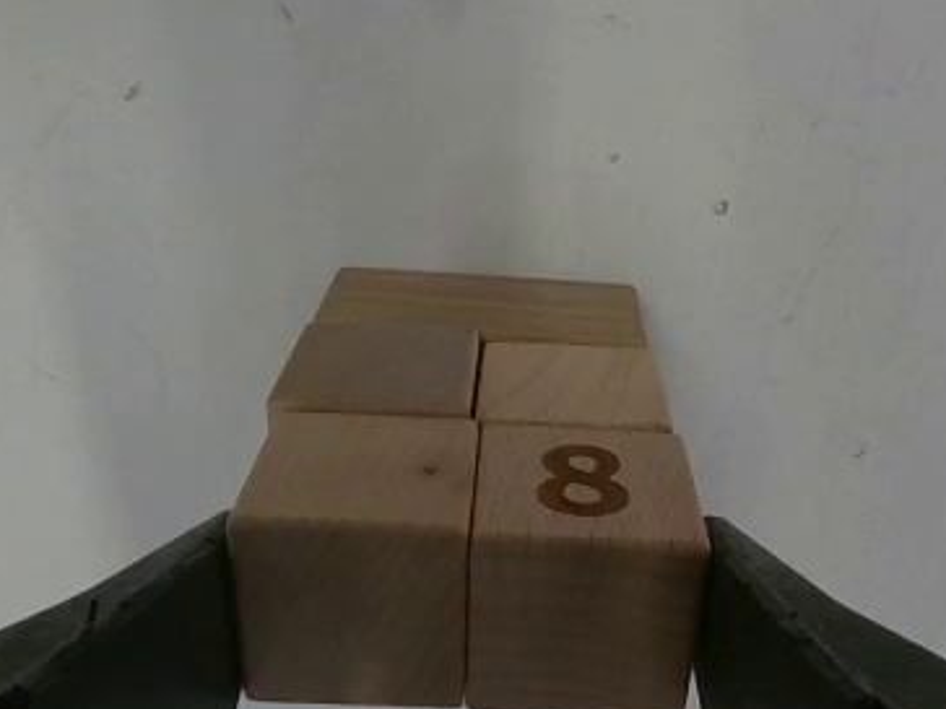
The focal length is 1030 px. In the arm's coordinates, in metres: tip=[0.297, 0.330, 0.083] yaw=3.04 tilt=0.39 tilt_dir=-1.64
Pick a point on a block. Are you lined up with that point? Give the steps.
Block: pixel (349, 515)
Spot straight below the gripper: (470, 534)
Error right in the image ≈ -0.014 m
Error up in the image ≈ 0.015 m
Image right, in the arm's axes = (cos(yaw), sin(yaw)) = (cos(3.04), sin(3.04)) = (-0.995, 0.101)
Image up, in the arm's axes = (-sin(yaw), cos(yaw)) = (-0.101, -0.995)
Move = error right * image right + error up * image up = -0.014 * (-0.995, 0.101) + 0.015 * (-0.101, -0.995) = (0.012, -0.016) m
Goal = tip + move = (0.297, 0.330) + (0.012, -0.016) = (0.309, 0.314) m
Distance to move = sqrt(0.012^2 + (-0.016)^2) = 0.02000 m
Lined up (within 0.02 m)? 0.02000 >= 0.02, so no
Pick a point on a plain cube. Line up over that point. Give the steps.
Plain cube: pixel (534, 385)
Spot straight below the gripper: (470, 534)
Error right in the image ≈ 0.010 m
Error up in the image ≈ 0.014 m
Image right, in the arm's axes = (cos(yaw), sin(yaw)) = (cos(3.04), sin(3.04)) = (-0.995, 0.101)
Image up, in the arm's axes = (-sin(yaw), cos(yaw)) = (-0.101, -0.995)
Move = error right * image right + error up * image up = 0.010 * (-0.995, 0.101) + 0.014 * (-0.101, -0.995) = (-0.011, -0.013) m
Goal = tip + move = (0.297, 0.330) + (-0.011, -0.013) = (0.286, 0.317) m
Distance to move = sqrt((-0.011)^2 + (-0.013)^2) = 0.017 m
Lined up before the move (within 0.02 m)? 0.017 < 0.02, so yes
